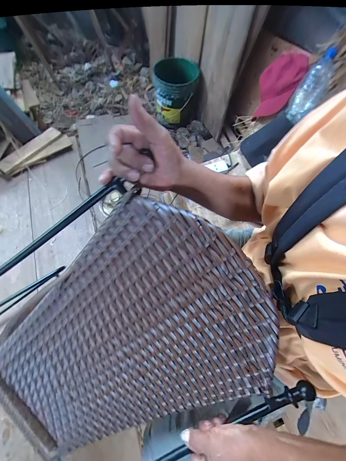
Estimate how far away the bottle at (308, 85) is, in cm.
59.0
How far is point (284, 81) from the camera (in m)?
0.648
